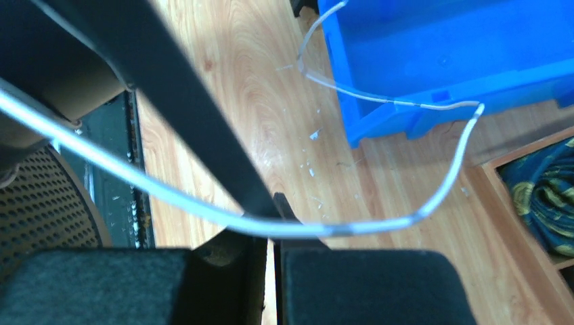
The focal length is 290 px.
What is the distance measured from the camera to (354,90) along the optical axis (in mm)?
270

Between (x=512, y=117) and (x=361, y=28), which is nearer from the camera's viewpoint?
(x=512, y=117)

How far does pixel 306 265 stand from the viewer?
0.033 meters

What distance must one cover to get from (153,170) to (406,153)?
0.308m

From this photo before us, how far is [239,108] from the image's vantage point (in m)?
0.361

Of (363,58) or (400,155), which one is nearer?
(400,155)

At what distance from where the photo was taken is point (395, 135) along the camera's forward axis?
307 millimetres

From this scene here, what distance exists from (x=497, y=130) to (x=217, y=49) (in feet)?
1.099

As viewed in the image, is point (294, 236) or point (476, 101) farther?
point (476, 101)

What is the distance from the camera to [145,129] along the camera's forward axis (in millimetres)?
394

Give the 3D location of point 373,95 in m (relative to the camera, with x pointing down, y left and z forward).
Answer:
(-0.070, -0.097, 0.315)

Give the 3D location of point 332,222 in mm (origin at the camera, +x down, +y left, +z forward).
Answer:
(66, -51, 310)

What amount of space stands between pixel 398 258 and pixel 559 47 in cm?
36.9

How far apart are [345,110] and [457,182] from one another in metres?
0.134

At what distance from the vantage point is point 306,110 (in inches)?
13.29

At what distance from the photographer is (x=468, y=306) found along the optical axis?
0.030 metres

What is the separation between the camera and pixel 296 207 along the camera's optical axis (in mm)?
323

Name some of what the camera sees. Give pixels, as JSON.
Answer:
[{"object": "cable", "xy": [352, 227]}]
